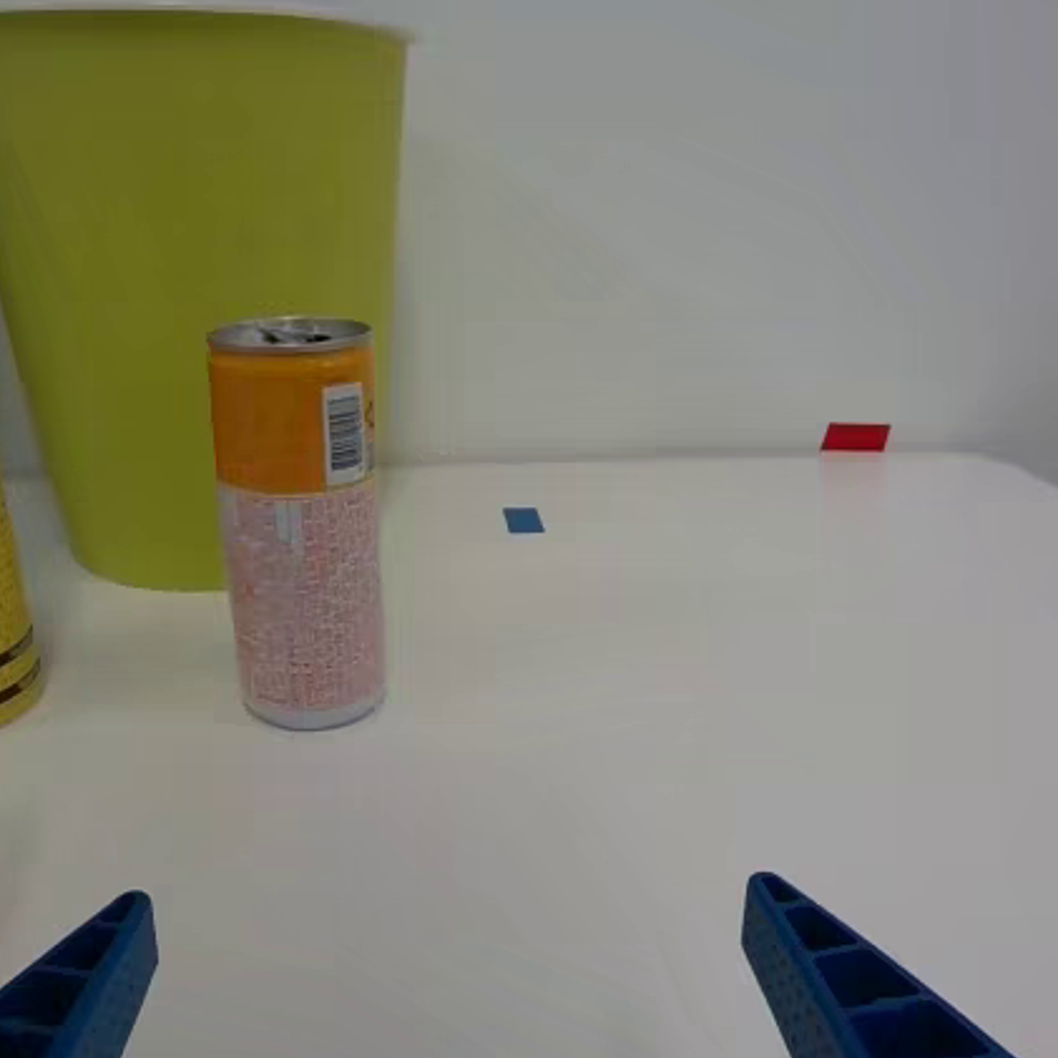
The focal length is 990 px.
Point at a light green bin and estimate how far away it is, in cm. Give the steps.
Location: (182, 250)
Edges: (160, 11), (160, 589)
Apparent size = 589 - 11 = 578 px
Actual size ≈ 22.8 cm
Depth = focal length · actual size / apparent size = 990 · 22.8 / 578 = 39.1 cm
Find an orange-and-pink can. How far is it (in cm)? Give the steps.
Location: (302, 526)
Edges: (220, 526), (375, 520)
Apparent size = √((375 - 220)² + (526 - 520)²) = 155 px
Actual size ≈ 5.0 cm
Depth = focal length · actual size / apparent size = 990 · 5.0 / 155 = 31.9 cm
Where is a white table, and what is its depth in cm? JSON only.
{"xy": [684, 825], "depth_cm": 30.2}
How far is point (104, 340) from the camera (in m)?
0.395
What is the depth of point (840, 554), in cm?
49.5
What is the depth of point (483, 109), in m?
0.534
